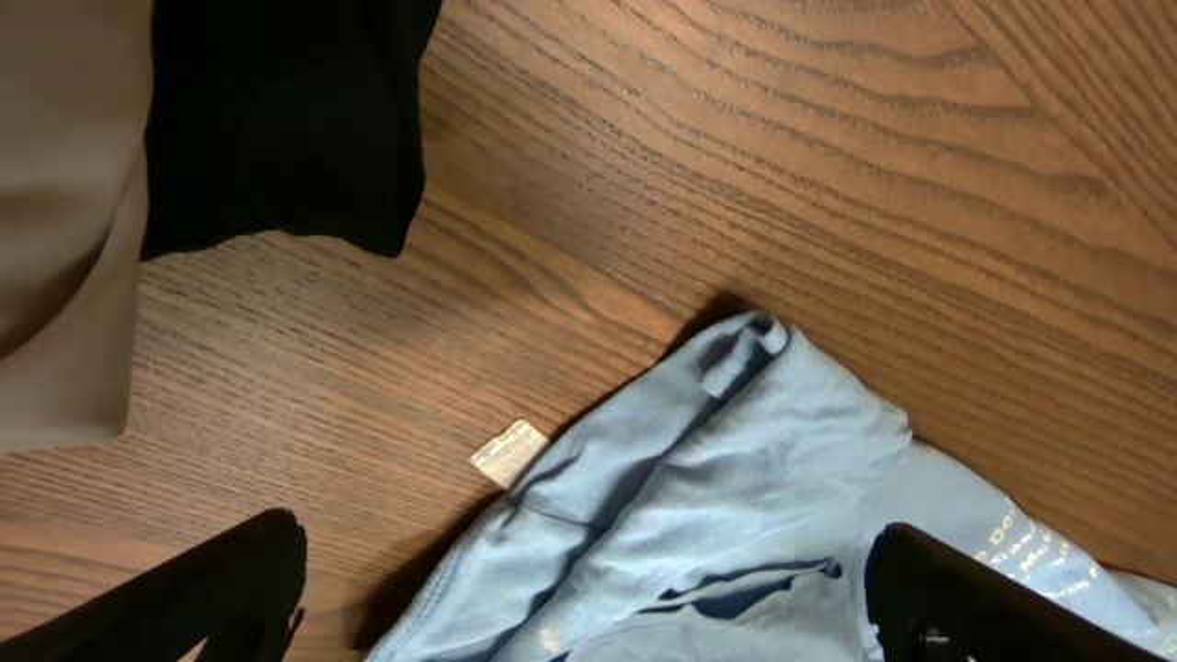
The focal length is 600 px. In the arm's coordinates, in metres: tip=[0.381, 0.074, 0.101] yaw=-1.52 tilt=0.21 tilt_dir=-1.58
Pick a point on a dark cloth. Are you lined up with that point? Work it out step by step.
Dark cloth: pixel (284, 127)
Spot straight below the gripper: (516, 285)
Offset right in the picture ≈ -0.044 m
Offset up in the picture ≈ 0.058 m
Picture right, in the arm's axes = (cos(yaw), sin(yaw)) = (cos(-1.52), sin(-1.52)) = (0.051, -0.999)
Picture up, in the arm's axes = (-sin(yaw), cos(yaw)) = (0.999, 0.051)
Move = offset right × picture right + offset up × picture up = -0.044 × (0.051, -0.999) + 0.058 × (0.999, 0.051) = (0.056, 0.047) m
Target = tip + move = (0.381, 0.074) + (0.056, 0.047) = (0.437, 0.121) m
Length of the move = √(0.056² + 0.047²) = 0.073 m
Lined up (within 0.02 m)? 0.073 ≥ 0.02, so no
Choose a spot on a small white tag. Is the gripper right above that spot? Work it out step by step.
Small white tag: pixel (508, 453)
Spot straight below the gripper: (516, 285)
Offset right in the picture ≈ -0.006 m
Offset up in the picture ≈ -0.066 m
Picture right, in the arm's axes = (cos(yaw), sin(yaw)) = (cos(-1.52), sin(-1.52)) = (0.051, -0.999)
Picture up, in the arm's axes = (-sin(yaw), cos(yaw)) = (0.999, 0.051)
Move = offset right × picture right + offset up × picture up = -0.006 × (0.051, -0.999) + (-0.066) × (0.999, 0.051) = (-0.066, 0.003) m
Target = tip + move = (0.381, 0.074) + (-0.066, 0.003) = (0.315, 0.077) m
Length of the move = √((-0.066)² + 0.003²) = 0.066 m
Lined up (within 0.02 m)? 0.066 ≥ 0.02, so no
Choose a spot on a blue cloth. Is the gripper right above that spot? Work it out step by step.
Blue cloth: pixel (672, 545)
Spot straight below the gripper: (516, 285)
Offset right in the picture ≈ 0.049 m
Offset up in the picture ≈ -0.096 m
Picture right, in the arm's axes = (cos(yaw), sin(yaw)) = (cos(-1.52), sin(-1.52)) = (0.051, -0.999)
Picture up, in the arm's axes = (-sin(yaw), cos(yaw)) = (0.999, 0.051)
Move = offset right × picture right + offset up × picture up = 0.049 × (0.051, -0.999) + (-0.096) × (0.999, 0.051) = (-0.093, -0.054) m
Target = tip + move = (0.381, 0.074) + (-0.093, -0.054) = (0.288, 0.020) m
Length of the move = √((-0.093)² + (-0.054)²) = 0.108 m
Lined up (within 0.02 m)? 0.108 ≥ 0.02, so no
